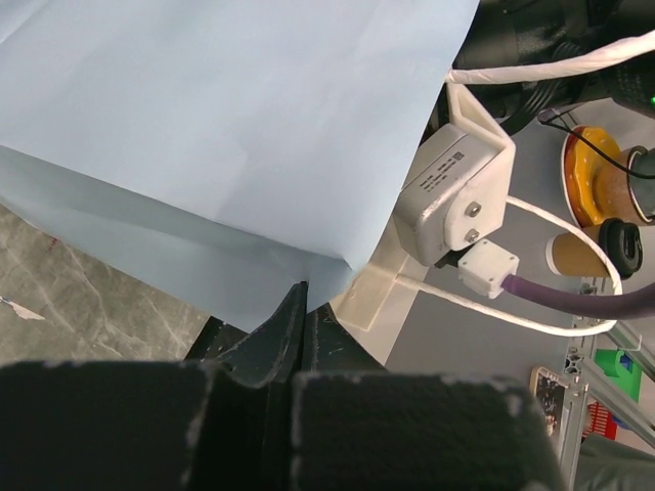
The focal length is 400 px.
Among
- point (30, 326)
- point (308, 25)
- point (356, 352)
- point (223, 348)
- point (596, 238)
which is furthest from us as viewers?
point (596, 238)

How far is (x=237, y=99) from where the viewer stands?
0.422ft

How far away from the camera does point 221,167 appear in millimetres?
122

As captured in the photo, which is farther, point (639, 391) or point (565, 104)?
point (639, 391)

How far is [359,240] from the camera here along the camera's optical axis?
107mm

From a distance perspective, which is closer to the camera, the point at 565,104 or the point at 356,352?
the point at 356,352

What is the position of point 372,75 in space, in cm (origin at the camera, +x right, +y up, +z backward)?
(1.5, 5.5, -12.7)

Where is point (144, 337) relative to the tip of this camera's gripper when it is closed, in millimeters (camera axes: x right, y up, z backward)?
(-138, -53, -167)

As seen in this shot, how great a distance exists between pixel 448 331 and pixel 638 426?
48.3 cm

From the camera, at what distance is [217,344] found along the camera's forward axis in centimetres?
34.4

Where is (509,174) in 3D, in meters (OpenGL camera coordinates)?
(0.066, 0.027, -0.143)

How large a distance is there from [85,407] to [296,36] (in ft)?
0.435

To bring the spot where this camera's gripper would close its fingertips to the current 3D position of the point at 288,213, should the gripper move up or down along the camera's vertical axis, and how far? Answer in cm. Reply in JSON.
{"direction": "up", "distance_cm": 2.8}

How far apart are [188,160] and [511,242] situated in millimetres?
555

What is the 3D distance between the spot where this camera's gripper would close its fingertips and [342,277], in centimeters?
3.9

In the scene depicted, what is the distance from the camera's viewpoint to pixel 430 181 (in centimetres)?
14.0

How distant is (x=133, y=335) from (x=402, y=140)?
27.9 centimetres

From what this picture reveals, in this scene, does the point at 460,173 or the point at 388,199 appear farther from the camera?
the point at 460,173

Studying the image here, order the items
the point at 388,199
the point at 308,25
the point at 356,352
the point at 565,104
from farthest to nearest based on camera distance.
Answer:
1. the point at 565,104
2. the point at 308,25
3. the point at 388,199
4. the point at 356,352

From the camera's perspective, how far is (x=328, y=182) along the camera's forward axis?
0.375ft

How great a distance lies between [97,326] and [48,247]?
0.068 meters

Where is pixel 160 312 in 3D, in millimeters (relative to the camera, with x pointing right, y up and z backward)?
(-135, -52, -324)

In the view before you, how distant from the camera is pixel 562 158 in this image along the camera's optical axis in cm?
65.1

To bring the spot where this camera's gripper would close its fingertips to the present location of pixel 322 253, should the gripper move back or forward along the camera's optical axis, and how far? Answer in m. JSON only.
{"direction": "back", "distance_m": 0.040}

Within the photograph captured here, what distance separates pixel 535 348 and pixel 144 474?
2.146 ft

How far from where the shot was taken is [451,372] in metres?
0.488

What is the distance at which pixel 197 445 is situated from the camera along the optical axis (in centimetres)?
3.4
